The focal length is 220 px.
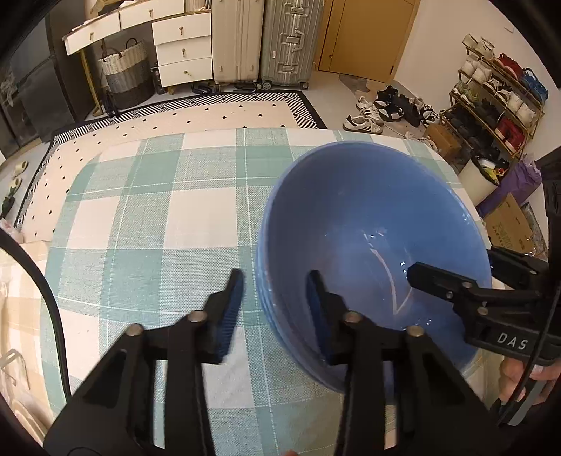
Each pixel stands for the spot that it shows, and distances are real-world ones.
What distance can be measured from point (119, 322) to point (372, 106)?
1857 millimetres

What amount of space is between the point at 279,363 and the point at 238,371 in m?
0.039

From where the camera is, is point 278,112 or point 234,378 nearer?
point 234,378

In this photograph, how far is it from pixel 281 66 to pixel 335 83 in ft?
2.135

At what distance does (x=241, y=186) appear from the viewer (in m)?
0.266

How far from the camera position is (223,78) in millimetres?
1353

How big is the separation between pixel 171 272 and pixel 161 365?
0.100m

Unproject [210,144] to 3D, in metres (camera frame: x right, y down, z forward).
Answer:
(-0.097, -0.113, 0.304)

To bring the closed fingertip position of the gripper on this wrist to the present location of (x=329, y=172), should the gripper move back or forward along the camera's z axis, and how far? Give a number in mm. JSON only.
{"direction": "forward", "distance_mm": 33}

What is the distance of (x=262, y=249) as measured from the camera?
10.2 centimetres

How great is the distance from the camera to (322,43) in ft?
5.207

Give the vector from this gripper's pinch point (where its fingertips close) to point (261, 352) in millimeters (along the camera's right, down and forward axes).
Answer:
(-12, 88, 39)

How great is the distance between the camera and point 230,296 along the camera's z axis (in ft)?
0.307

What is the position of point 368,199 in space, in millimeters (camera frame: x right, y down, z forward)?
(87, -18, 186)

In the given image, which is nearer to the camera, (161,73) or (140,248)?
(140,248)

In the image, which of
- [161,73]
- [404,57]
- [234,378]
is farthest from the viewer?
[404,57]

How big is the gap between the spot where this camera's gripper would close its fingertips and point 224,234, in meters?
0.114

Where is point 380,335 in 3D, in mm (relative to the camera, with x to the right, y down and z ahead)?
(39, 43, 64)

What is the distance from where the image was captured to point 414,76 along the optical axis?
5.304 feet

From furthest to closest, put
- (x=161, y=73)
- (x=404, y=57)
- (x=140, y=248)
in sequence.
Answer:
(x=404, y=57)
(x=161, y=73)
(x=140, y=248)

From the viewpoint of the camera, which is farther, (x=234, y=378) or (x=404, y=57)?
(x=404, y=57)

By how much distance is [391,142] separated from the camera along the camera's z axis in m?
0.362

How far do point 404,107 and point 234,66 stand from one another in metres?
1.424

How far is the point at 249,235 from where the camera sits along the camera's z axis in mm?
232

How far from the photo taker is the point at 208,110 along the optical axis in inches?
49.51

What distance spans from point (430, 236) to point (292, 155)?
0.704 ft

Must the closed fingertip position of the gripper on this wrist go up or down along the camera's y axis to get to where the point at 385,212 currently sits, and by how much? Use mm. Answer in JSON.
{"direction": "up", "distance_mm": 40}
